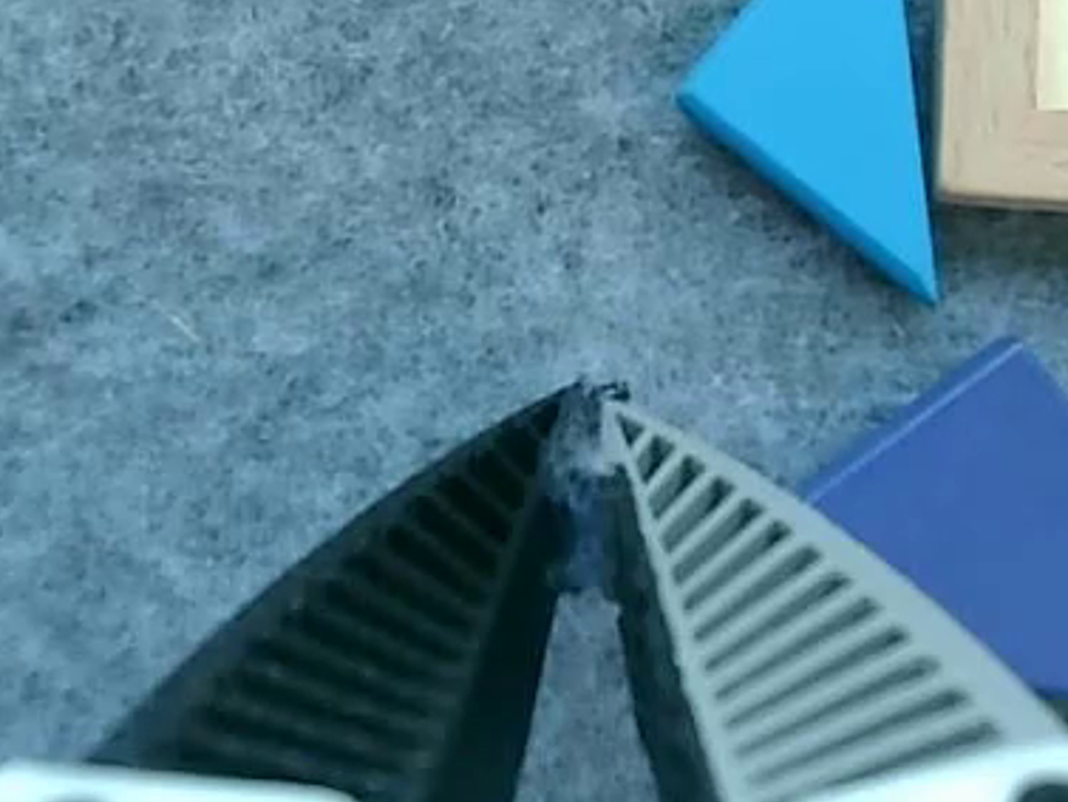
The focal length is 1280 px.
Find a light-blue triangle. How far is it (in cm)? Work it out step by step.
Location: (831, 83)
Opposite edges: (680, 101), (914, 77)
Size in pixels = sqrt((914 - 680)**2 + (101 - 77)**2) = 235 px
Real size ~ 2.3 cm
Depth = focal length * real size / size in pixels = 1280 * 2.3 / 235 = 12.5 cm
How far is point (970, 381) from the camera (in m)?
0.123
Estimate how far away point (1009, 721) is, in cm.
8.1
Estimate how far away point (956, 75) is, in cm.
12.6
